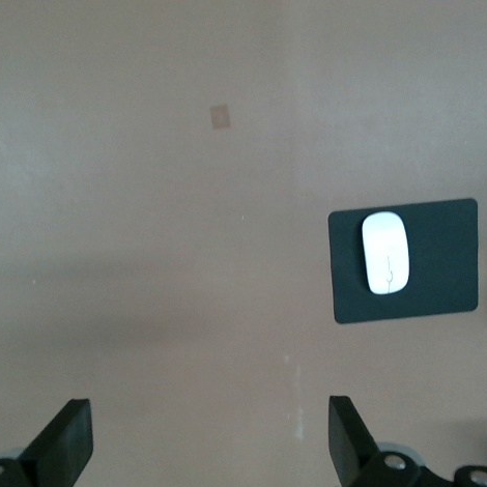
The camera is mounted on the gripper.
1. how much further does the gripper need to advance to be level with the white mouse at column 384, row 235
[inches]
15.1 in
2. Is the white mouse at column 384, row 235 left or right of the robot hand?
right
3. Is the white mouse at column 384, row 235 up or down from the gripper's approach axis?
up
